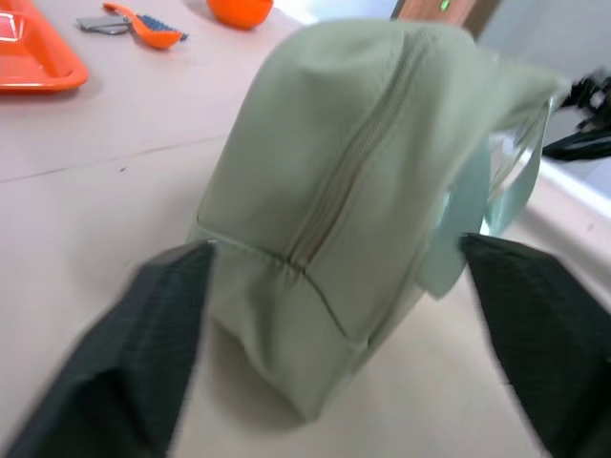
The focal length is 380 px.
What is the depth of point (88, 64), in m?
0.34
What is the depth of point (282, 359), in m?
0.15
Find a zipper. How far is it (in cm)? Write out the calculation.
Pixel: (319, 224)
Opposite edges: (296, 267), (420, 40)
Size in pixels = √((420 − 296)² + (267 − 40)²) = 259 px
Physical size ≈ 8.0 cm
Distance from the camera = focal length × physical size ÷ size in pixels = 380 × 8.0 ÷ 259 = 11.7 cm
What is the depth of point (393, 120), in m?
0.11
